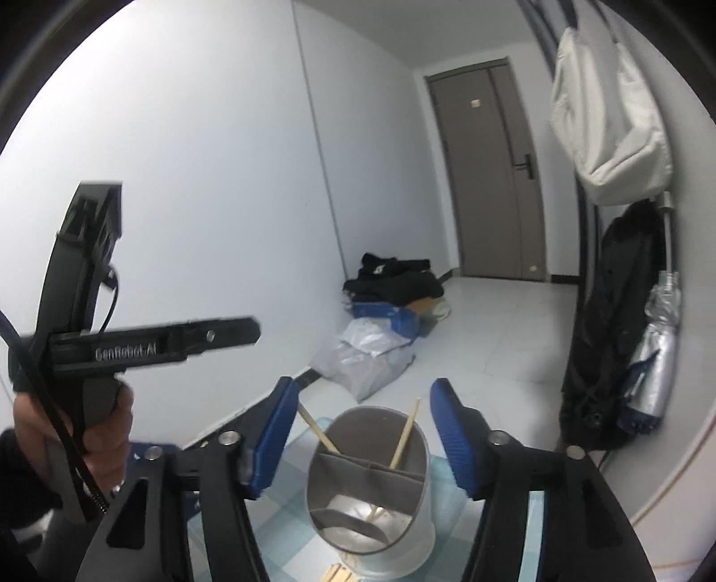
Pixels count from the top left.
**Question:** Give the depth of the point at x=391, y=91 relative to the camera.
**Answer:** 166.8 cm.

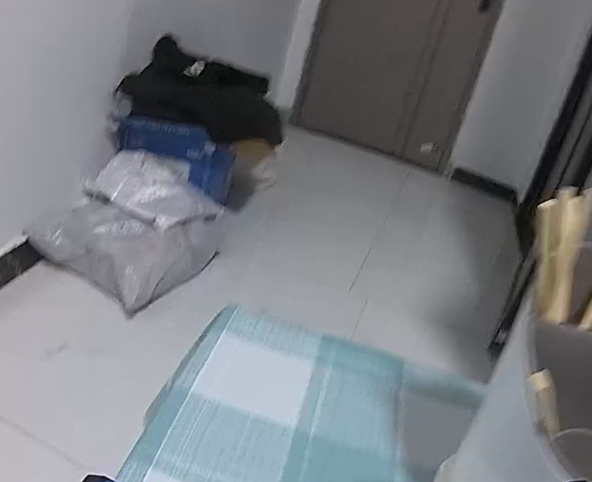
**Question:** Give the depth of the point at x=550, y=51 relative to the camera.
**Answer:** 214.0 cm.

